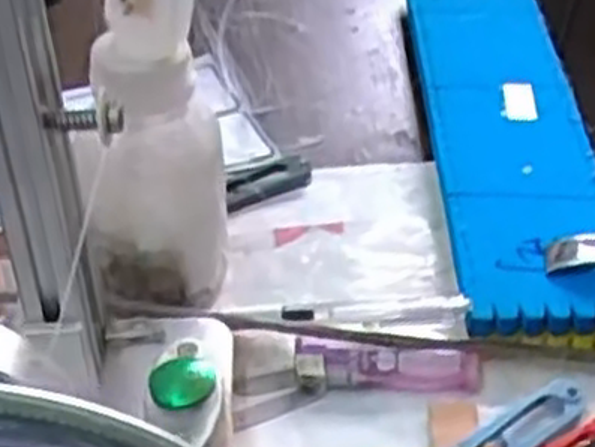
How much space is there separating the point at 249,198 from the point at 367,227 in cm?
6.2

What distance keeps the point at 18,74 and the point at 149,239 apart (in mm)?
127

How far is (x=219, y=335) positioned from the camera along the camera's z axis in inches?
17.86

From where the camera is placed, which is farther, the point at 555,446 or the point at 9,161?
the point at 555,446

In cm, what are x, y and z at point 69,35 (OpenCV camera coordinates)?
(-14.0, -11.6, 67.6)

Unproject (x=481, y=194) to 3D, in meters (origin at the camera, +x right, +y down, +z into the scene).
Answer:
(0.088, -0.014, 0.507)

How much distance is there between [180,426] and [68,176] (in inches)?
3.72

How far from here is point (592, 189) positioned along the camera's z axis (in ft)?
1.685

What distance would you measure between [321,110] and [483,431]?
0.812 ft

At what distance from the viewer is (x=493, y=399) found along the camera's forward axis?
1.445 feet

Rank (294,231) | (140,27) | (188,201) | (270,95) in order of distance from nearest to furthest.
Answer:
(140,27) < (188,201) < (294,231) < (270,95)

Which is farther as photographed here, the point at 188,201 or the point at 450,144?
the point at 450,144

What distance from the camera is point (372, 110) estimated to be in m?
0.609

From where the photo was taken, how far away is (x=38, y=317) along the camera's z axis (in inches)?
15.32

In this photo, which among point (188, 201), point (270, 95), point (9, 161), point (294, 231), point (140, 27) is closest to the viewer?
point (9, 161)

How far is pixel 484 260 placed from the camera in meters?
0.472

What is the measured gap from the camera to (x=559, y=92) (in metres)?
0.577

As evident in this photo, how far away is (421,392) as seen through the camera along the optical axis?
442 millimetres

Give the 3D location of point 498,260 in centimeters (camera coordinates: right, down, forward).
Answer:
(9.0, 1.6, 47.2)

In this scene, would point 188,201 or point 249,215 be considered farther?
point 249,215

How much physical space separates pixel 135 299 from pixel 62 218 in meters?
0.101

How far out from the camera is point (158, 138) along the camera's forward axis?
429mm

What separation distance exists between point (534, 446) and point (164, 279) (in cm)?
17.1
